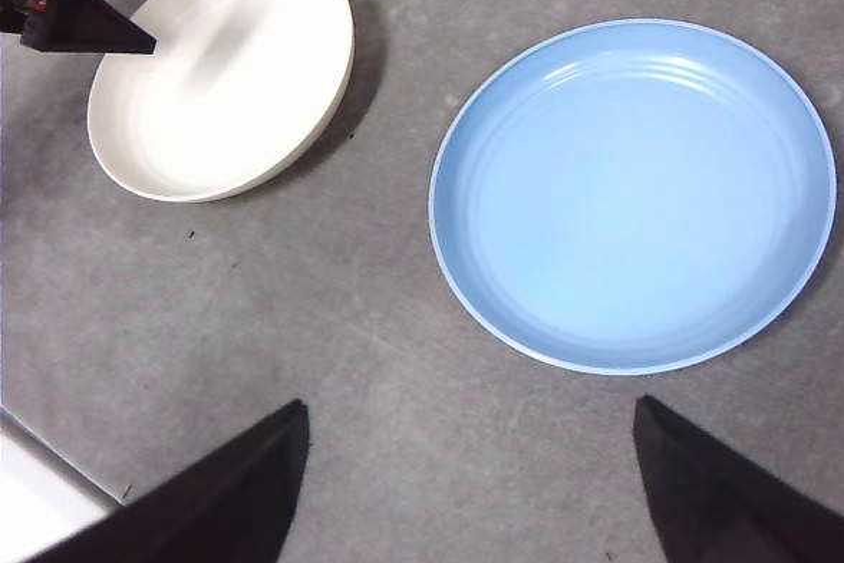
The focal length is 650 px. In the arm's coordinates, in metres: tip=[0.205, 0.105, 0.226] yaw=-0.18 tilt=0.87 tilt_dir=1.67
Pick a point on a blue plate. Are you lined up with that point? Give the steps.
Blue plate: at (632, 193)
Spot straight below the gripper: (606, 514)
Offset right in the image ~ 0.028 m
Offset up in the image ~ 0.159 m
Image right, in the arm's axes = (cos(yaw), sin(yaw)) = (cos(-0.18), sin(-0.18)) = (0.984, -0.179)
Image up, in the arm's axes = (-sin(yaw), cos(yaw)) = (0.179, 0.984)
Move = offset right * image right + offset up * image up = 0.028 * (0.984, -0.179) + 0.159 * (0.179, 0.984) = (0.056, 0.151) m
Target = tip + move = (0.205, 0.105) + (0.056, 0.151) = (0.261, 0.256) m
Length of the move = sqrt(0.056**2 + 0.151**2) = 0.161 m
Lined up (within 0.02 m)? 0.161 >= 0.02, so no
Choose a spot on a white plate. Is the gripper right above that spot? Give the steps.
White plate: at (217, 81)
Spot straight below the gripper: (606, 514)
Offset right in the image ~ -0.244 m
Offset up in the image ~ 0.288 m
Image right, in the arm's axes = (cos(yaw), sin(yaw)) = (cos(-0.18), sin(-0.18)) = (0.984, -0.179)
Image up, in the arm's axes = (-sin(yaw), cos(yaw)) = (0.179, 0.984)
Move = offset right * image right + offset up * image up = -0.244 * (0.984, -0.179) + 0.288 * (0.179, 0.984) = (-0.189, 0.327) m
Target = tip + move = (0.205, 0.105) + (-0.189, 0.327) = (0.016, 0.432) m
Length of the move = sqrt((-0.189)**2 + 0.327**2) = 0.378 m
Lined up (within 0.02 m)? 0.378 >= 0.02, so no
